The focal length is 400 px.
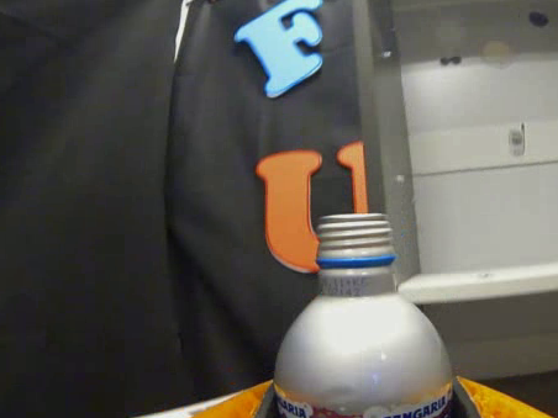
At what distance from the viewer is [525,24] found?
50.4 cm

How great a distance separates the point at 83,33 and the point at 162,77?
10.98 inches

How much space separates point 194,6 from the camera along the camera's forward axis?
1.148 m

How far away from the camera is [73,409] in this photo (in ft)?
2.181

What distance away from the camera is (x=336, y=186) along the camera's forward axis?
2.555 ft

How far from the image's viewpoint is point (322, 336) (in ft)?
0.369

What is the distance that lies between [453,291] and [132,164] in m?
0.832

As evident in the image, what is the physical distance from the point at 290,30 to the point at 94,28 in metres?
0.543

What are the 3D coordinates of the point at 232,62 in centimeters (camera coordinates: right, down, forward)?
(-14.6, -45.4, 102.5)

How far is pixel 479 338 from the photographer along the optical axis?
455mm

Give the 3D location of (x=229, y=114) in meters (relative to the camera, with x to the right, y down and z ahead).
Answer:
(-0.133, -0.267, 0.966)

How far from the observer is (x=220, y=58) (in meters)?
1.035

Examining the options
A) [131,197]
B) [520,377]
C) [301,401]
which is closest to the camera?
[301,401]

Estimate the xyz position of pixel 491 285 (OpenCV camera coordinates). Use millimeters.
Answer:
(146, 63, 242)

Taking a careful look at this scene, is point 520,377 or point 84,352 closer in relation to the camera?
point 520,377

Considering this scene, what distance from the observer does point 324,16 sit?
96.3 centimetres

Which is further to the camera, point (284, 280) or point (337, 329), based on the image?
point (284, 280)

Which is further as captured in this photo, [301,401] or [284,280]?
[284,280]

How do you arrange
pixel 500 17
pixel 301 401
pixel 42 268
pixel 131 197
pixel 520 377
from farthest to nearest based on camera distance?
pixel 131 197 > pixel 42 268 > pixel 500 17 > pixel 520 377 > pixel 301 401

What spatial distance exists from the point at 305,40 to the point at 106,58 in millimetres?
530

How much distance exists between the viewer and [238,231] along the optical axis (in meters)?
0.864

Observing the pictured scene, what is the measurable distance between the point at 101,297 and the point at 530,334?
2.641ft

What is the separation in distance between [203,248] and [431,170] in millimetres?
555
